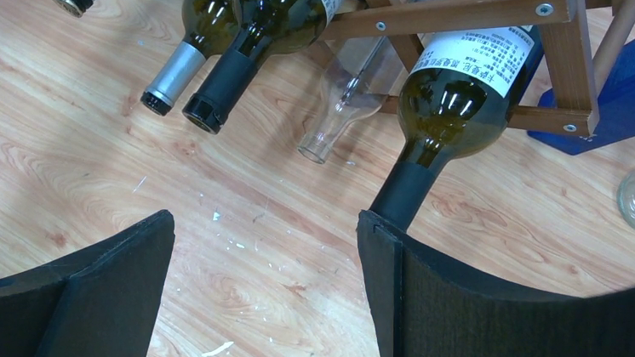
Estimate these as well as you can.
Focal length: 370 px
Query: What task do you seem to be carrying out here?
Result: Handling wine bottles on a rack
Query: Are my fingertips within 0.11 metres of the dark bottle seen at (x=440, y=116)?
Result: no
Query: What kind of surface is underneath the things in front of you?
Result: A light wood-grain surface
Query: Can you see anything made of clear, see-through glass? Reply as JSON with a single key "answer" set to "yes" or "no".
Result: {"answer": "yes"}
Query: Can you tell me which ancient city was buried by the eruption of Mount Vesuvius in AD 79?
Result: Pompeii was buried by that eruption, along with nearby Herculaneum.
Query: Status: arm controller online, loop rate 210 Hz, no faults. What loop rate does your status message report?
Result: 210 Hz
